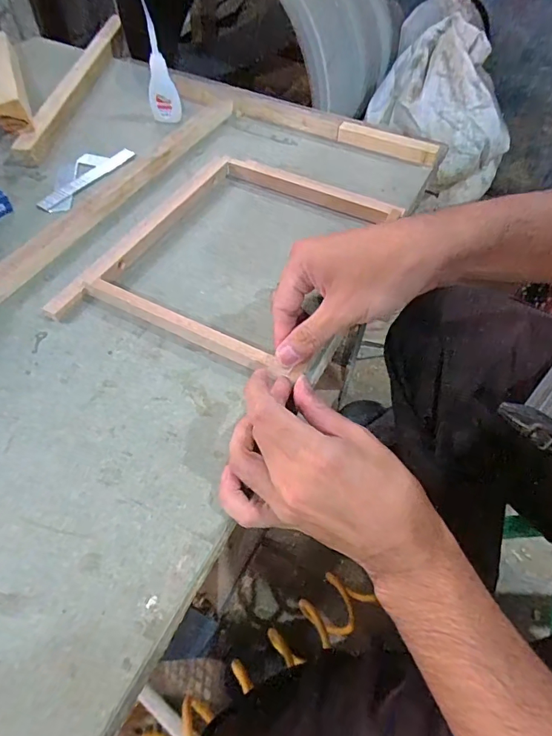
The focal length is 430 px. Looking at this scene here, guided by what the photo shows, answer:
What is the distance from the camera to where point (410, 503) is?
0.786 feet

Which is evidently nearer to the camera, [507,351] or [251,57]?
[507,351]

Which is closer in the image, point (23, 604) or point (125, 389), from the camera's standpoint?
point (23, 604)

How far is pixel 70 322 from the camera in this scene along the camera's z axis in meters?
0.332

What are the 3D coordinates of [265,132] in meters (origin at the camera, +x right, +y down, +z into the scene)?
(-0.012, -0.270, 0.496)

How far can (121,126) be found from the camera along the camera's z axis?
506 mm

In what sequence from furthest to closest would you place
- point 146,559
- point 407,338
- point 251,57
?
point 251,57, point 407,338, point 146,559

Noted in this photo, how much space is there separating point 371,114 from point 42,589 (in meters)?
0.722

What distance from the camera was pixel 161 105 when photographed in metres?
0.488

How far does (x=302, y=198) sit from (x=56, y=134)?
28.2 cm

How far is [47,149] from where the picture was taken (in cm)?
45.3

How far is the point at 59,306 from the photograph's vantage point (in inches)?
12.99

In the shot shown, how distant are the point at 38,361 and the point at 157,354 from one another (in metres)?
0.085

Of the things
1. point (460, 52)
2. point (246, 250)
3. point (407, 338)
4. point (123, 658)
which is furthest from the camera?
point (460, 52)

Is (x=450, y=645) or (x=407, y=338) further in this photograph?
(x=407, y=338)

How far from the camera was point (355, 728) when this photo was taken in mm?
261

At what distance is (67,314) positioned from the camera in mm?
336

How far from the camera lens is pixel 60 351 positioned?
31.8 centimetres

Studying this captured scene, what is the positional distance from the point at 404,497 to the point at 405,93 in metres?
0.661

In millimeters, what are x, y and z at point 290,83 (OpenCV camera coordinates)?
(36, -727, 1103)

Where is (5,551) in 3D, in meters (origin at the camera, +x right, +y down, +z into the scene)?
(-0.150, 0.101, 0.240)

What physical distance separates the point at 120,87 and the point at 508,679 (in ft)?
2.273

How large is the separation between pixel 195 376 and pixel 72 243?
18.3 cm
